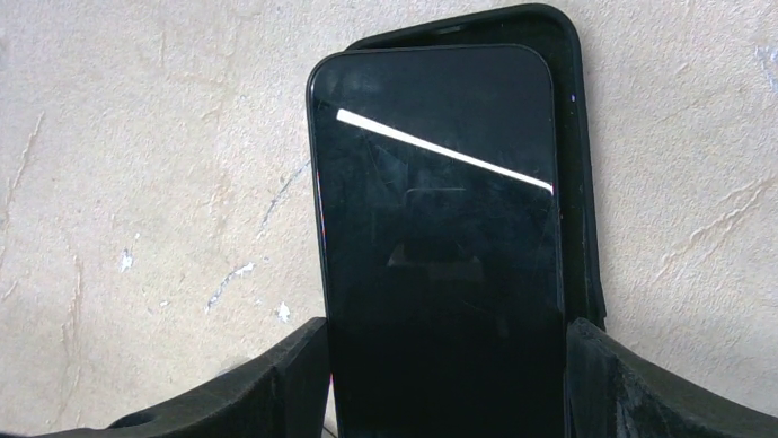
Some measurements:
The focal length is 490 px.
Seen from the wrist camera, the black phone case at (x=531, y=25) is offset from the fingertips by 0.9 in to the right.
Projected onto the approach axis, the distance from the fingertips to the black phone case at (x=531, y=25) comes to 2.5 in.
